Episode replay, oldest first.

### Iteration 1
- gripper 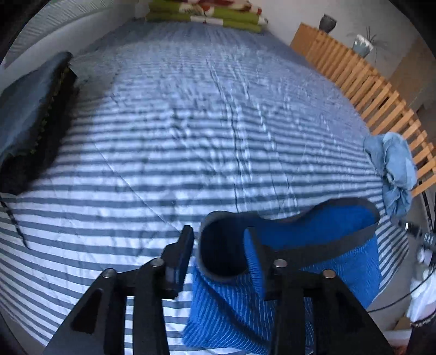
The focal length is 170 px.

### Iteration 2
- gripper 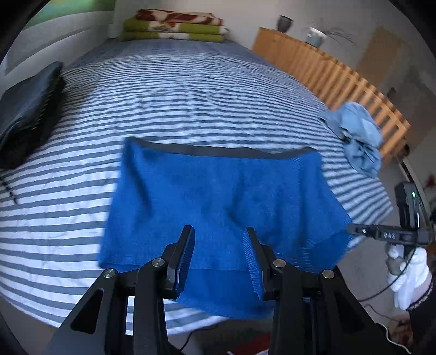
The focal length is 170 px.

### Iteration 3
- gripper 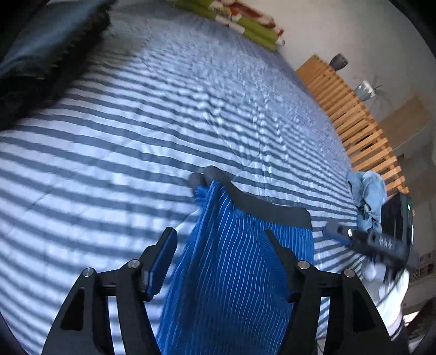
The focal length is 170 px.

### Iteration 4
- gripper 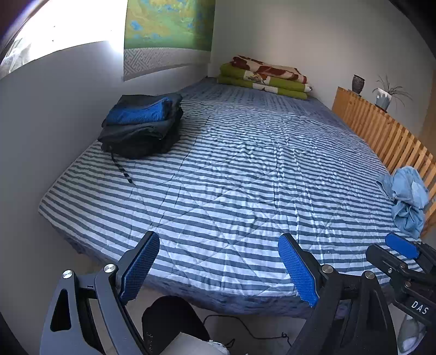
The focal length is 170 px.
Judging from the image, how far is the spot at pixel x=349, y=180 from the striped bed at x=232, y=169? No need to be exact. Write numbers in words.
forty-one centimetres

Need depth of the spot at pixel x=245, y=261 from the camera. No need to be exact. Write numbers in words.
twenty-six centimetres

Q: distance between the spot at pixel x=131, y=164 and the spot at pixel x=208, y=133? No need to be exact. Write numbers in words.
twenty-eight centimetres

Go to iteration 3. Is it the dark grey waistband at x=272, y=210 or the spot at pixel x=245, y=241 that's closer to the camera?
the spot at pixel x=245, y=241

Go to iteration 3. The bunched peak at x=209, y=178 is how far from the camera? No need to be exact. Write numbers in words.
nineteen centimetres

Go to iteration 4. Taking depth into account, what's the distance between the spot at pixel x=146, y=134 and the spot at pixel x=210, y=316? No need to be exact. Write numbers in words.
sixty-seven centimetres

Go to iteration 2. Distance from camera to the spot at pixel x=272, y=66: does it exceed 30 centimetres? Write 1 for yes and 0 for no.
1

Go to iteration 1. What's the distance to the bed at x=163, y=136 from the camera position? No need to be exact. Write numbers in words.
twenty-five centimetres

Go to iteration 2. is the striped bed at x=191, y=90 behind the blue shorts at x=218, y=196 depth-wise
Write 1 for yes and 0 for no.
1

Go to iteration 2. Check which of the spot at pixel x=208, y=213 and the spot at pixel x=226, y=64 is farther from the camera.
the spot at pixel x=226, y=64

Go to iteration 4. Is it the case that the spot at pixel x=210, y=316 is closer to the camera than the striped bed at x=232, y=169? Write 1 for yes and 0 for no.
0

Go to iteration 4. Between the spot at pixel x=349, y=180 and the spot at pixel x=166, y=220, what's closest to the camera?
the spot at pixel x=166, y=220

